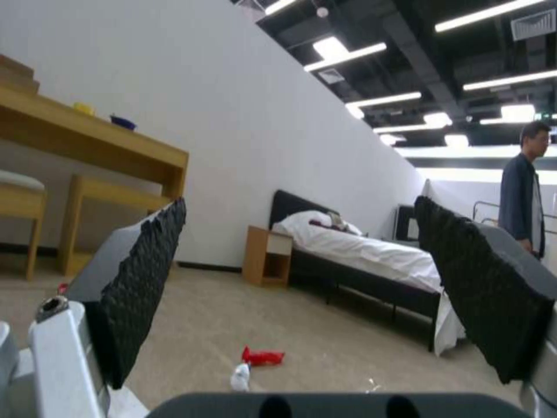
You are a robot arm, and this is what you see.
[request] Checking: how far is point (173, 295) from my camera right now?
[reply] From the viewpoint of this photo, point (173, 295) is 6.0 ft away.
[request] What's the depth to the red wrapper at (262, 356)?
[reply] From the viewpoint of this photo, the red wrapper at (262, 356) is 4.0 ft away.
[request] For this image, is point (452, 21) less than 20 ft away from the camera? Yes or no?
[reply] yes
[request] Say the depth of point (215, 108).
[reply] The distance from the camera to point (215, 108) comes out to 9.2 ft.
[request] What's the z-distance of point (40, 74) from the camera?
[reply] The distance between the lens and point (40, 74) is 6.3 ft.
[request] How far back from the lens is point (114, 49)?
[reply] Point (114, 49) lies at roughly 7.2 ft from the camera.
